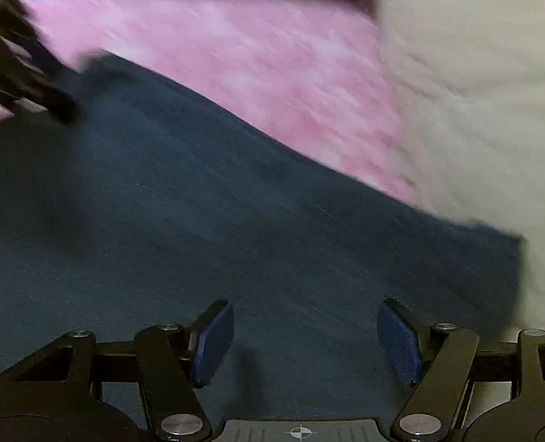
Is the spot at pixel column 187, row 401 less than 15 centimetres out from the lens? Yes or no? -> yes
How far from the spot at pixel column 509, row 436 is the spot at pixel column 148, row 357, in cm? Reply in plain English. -> About 7.2 centimetres, straight-line.
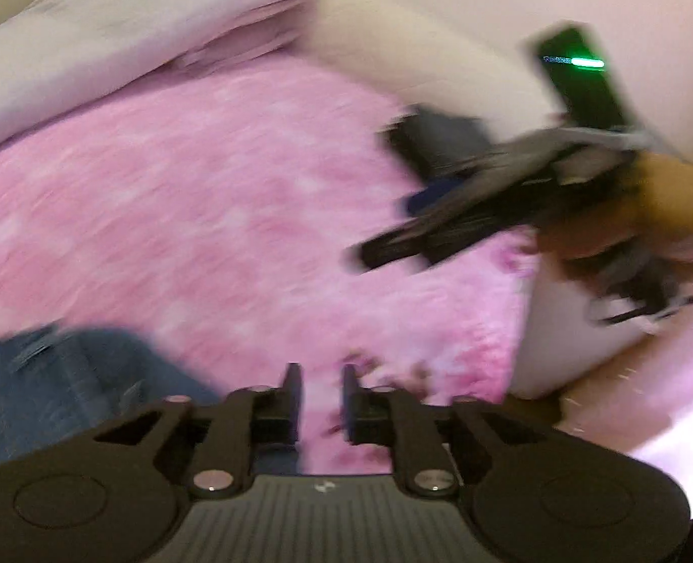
Is the spot at pixel column 431, row 41 less than 40 centimetres out from the lens? Yes or no? -> no
How far from the spot at pixel column 226, row 524 is the spot at pixel column 394, row 296, in cm? Reply in plain English. -> About 36.3 centimetres, straight-line.
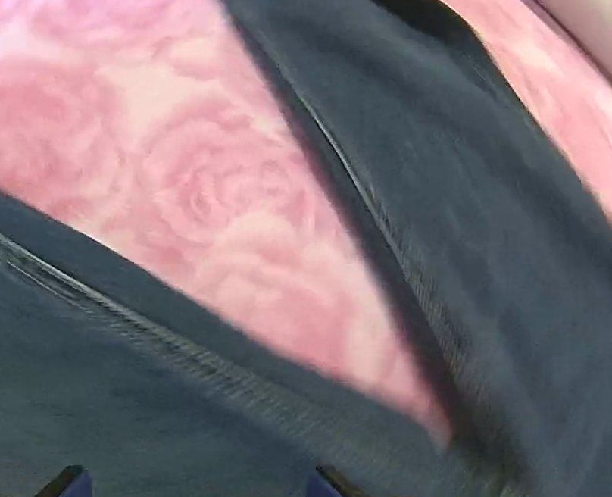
Is the spot at pixel column 473, row 224 less than 50 centimetres out from the lens? Yes or no? -> yes
How far from the spot at pixel column 473, row 224 is the spot at pixel column 383, row 205, in cm? Reply in plain English. -> About 5.6 centimetres, straight-line.
